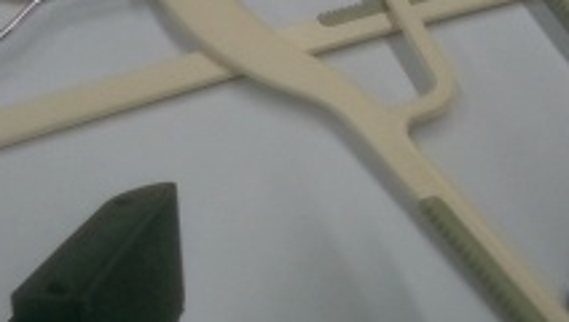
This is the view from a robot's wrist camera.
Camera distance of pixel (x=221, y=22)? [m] about 0.181 m
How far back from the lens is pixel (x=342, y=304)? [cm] about 14.6 cm
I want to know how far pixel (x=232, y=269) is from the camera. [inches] about 5.9 in
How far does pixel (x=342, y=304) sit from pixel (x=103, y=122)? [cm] about 8.4 cm
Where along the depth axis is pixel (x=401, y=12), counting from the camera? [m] about 0.187 m
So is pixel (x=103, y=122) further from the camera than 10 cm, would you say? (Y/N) Y
